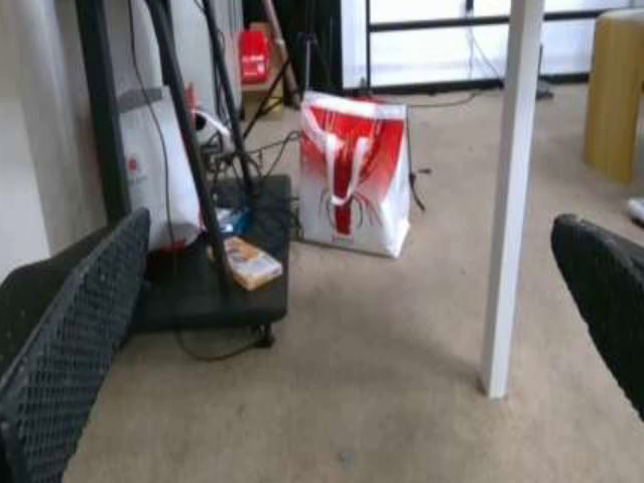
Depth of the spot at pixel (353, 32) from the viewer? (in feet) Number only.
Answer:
9.2
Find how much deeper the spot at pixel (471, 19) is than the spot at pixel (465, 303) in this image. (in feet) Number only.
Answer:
4.7
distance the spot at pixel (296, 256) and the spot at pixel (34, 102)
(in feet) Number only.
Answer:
2.3
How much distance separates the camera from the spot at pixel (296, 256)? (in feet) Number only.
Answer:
4.4
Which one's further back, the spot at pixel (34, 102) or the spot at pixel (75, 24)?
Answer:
spot at pixel (75, 24)
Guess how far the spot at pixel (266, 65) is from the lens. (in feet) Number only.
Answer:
8.0
